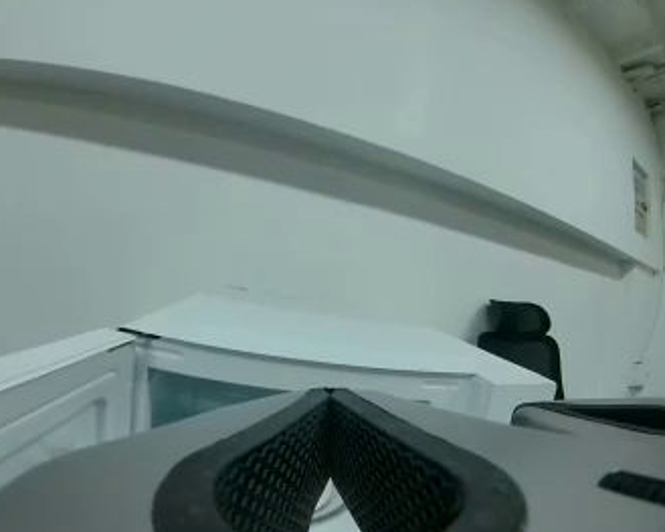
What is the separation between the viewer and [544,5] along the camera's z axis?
121.5 centimetres

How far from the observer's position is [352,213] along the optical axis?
3.252 feet

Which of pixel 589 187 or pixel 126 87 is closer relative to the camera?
pixel 126 87

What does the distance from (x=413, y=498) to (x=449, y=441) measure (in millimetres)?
19

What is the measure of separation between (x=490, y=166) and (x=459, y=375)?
3.204ft

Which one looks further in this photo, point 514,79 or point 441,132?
point 514,79

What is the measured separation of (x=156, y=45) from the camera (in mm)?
613

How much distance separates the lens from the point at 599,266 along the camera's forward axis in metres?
1.608

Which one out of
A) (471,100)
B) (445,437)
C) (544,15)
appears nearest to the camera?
(445,437)

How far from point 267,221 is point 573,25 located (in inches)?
91.43

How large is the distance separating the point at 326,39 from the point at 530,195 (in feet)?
3.247

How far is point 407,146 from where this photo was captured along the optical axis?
88.5 cm

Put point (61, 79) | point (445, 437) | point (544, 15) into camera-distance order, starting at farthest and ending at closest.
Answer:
point (544, 15) > point (61, 79) > point (445, 437)

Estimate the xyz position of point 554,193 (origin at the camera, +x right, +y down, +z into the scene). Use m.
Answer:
(1.013, -0.314, 1.184)

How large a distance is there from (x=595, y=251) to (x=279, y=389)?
2.153m

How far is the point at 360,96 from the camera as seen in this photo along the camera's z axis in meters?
0.821

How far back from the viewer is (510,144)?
1.061 m

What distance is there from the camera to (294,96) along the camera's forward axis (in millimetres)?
753

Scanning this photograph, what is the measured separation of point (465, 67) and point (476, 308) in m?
0.968

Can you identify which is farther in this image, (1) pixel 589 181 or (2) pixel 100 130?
(1) pixel 589 181

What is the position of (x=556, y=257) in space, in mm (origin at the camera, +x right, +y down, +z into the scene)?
(1190, -24, 1414)

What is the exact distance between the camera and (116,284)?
0.756m

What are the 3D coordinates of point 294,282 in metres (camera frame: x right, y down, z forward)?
(-0.119, 0.051, 0.939)
